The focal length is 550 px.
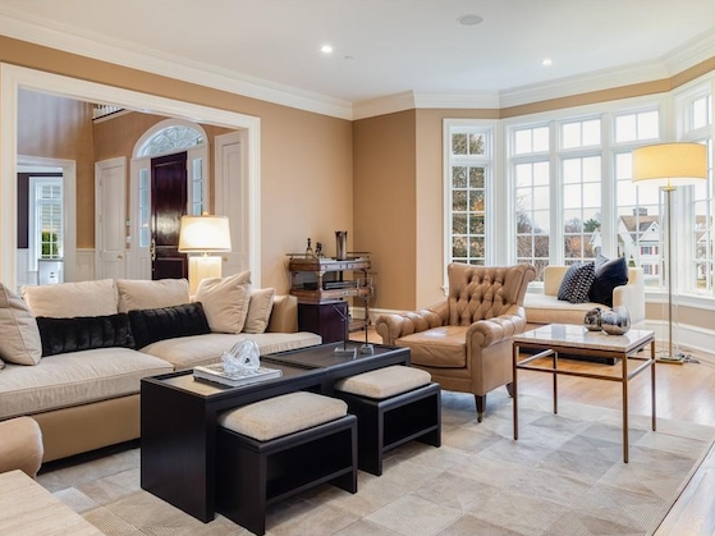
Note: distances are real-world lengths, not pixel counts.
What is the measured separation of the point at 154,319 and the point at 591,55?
4.71 meters

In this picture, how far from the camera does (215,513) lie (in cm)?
220

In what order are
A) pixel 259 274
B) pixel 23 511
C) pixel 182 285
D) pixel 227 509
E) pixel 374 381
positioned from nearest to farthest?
pixel 23 511 → pixel 227 509 → pixel 374 381 → pixel 182 285 → pixel 259 274

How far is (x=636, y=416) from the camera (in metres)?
3.36

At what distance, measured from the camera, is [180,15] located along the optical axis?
4.43 metres

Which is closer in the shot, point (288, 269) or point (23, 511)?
point (23, 511)

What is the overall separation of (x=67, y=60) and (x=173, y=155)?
2.62 meters

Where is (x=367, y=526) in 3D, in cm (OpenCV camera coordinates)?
(4, 99, 208)

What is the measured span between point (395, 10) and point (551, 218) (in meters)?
3.21

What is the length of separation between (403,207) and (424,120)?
3.55 ft

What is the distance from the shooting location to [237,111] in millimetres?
5999

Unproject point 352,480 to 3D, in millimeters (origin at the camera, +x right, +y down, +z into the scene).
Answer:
(-22, 924, 2378)

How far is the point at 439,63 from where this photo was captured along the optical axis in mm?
5564

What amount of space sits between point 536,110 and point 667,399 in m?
3.88

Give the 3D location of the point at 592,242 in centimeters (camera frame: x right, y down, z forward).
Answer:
(267, -29, 613)

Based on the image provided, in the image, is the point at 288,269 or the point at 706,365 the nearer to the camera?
the point at 706,365

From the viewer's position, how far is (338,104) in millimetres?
7039

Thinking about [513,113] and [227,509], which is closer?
[227,509]

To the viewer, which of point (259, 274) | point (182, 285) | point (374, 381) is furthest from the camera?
point (259, 274)

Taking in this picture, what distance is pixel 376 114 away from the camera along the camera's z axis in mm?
7041

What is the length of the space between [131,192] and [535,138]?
5549mm

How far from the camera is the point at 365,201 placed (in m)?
7.23

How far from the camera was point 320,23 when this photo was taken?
4602 millimetres
